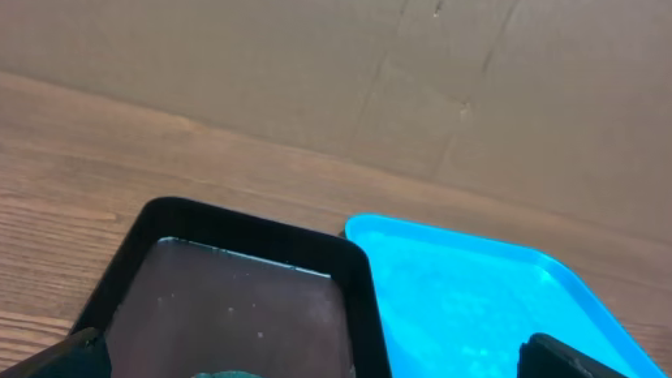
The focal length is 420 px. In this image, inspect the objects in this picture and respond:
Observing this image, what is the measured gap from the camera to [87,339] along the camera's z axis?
0.08 meters

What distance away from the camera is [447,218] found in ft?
1.91

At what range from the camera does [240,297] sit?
323 mm

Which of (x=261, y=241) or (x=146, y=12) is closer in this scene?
(x=261, y=241)

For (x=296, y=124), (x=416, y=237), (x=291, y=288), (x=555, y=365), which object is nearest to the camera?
(x=555, y=365)

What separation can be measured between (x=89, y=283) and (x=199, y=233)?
0.09 m

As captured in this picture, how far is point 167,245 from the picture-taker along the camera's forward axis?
1.125 feet

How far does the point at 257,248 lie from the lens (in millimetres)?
363

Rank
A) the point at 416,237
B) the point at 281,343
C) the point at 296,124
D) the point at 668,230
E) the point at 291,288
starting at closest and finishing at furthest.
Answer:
the point at 281,343 < the point at 291,288 < the point at 416,237 < the point at 296,124 < the point at 668,230

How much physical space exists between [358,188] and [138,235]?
1.053 ft

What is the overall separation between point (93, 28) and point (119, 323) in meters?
0.42

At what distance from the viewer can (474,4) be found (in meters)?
0.57

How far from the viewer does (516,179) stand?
2.323ft

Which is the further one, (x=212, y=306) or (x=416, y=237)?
(x=416, y=237)

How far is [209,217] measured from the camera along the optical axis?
1.143 feet

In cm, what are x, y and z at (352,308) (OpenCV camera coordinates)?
(1.3, 9.7, 34.4)

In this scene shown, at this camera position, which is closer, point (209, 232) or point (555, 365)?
point (555, 365)

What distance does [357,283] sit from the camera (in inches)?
13.90

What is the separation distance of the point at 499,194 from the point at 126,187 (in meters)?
0.57

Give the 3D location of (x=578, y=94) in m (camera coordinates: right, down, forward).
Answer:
(0.361, -0.140, 0.649)

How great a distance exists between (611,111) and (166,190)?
2.150 feet

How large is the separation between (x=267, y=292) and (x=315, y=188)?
0.21m

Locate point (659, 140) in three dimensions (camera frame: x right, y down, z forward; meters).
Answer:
(0.523, -0.078, 0.707)
